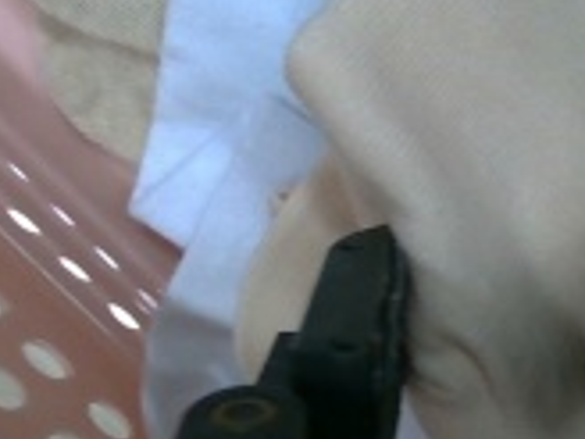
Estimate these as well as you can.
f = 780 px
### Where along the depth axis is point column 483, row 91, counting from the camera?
93 millimeters

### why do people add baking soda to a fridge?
To absorb odors

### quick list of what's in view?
Tan fabric, pale bluish-white fabric, a pink plastic basket with holes, and a black gripper part.

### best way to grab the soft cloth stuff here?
Pinch a fold and lift gently

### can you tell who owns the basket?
No, can't tell from the photo

